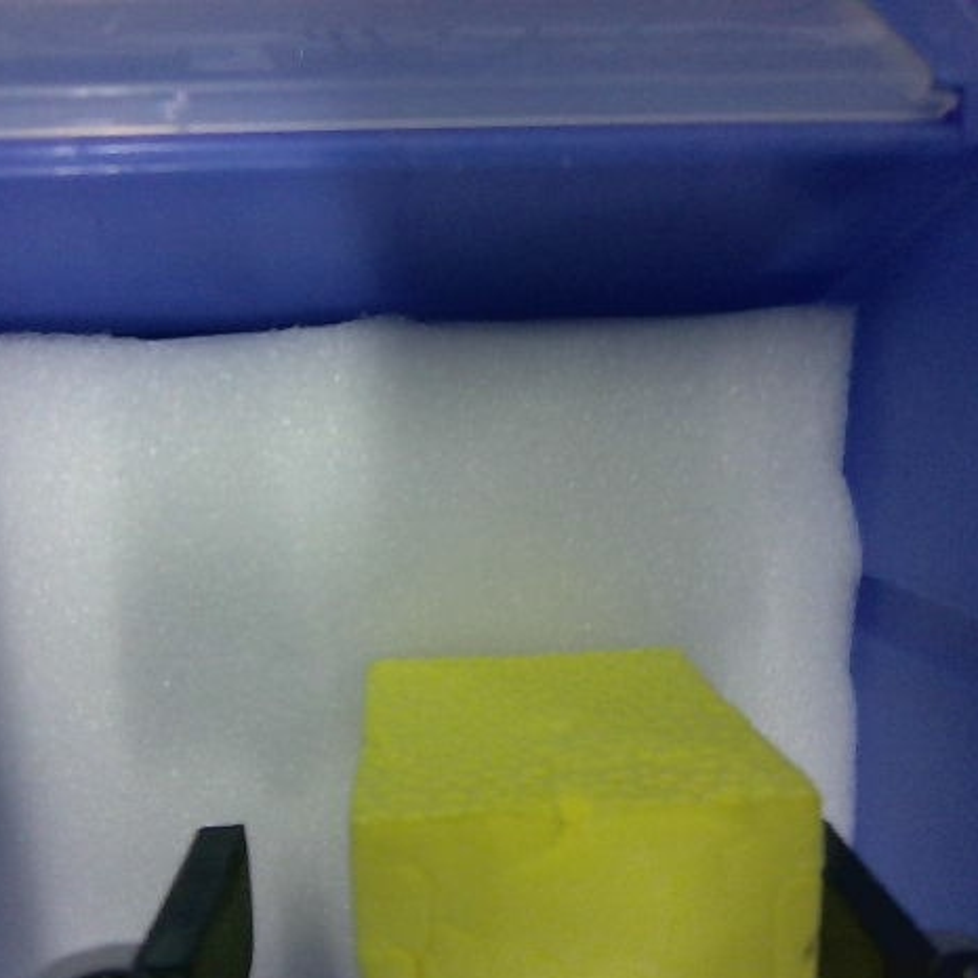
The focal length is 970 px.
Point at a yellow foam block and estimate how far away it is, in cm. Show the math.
Position in the image: (581, 833)
Endpoints: (352, 829), (823, 829)
Apparent span = 823 − 352 = 471 px
Actual span ≈ 6.1 cm
Distance = focal length × actual span ÷ apparent span = 970 × 6.1 ÷ 471 = 12.6 cm
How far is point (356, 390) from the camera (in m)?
0.171
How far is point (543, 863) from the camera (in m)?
0.122
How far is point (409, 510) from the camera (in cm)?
17.5
